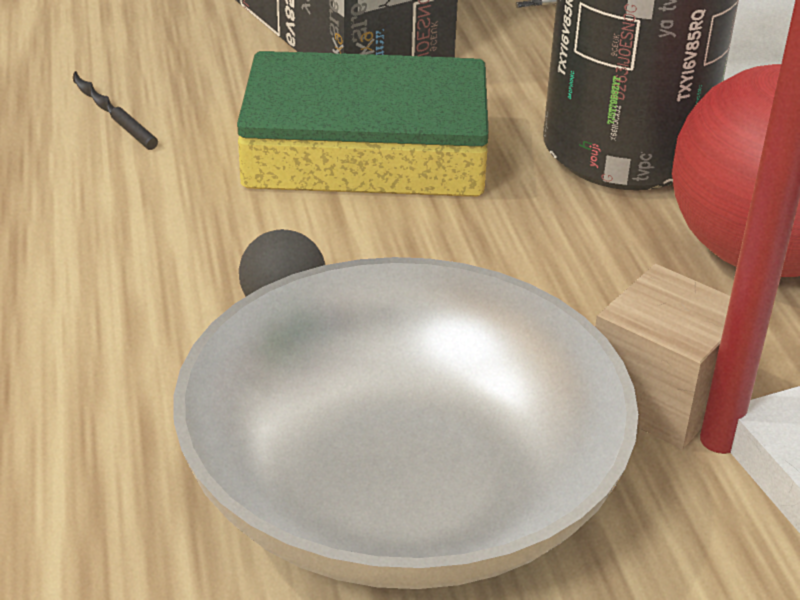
**Question:** Would you say the sponge at pixel column 364, row 124 sits under 800 mm away from the camera?
**Answer:** Yes.

**Question:** Please determine how far apart the surface at column 169, row 379 and the sponge at pixel column 364, row 124 are. In millimeters, please. Tell me briefly.
**Answer:** roughly 124 mm

**Question:** How far is the bowl at pixel column 405, row 420 away from the block at pixel column 667, row 348? In millimeters, please. Tell me briefly.
**Answer:** Approximately 77 mm.

**Question:** How far off is the surface at column 523, row 269 from the surface at column 514, row 359? In millimeters, please. Tell me briefly.
**Answer:** approx 67 mm

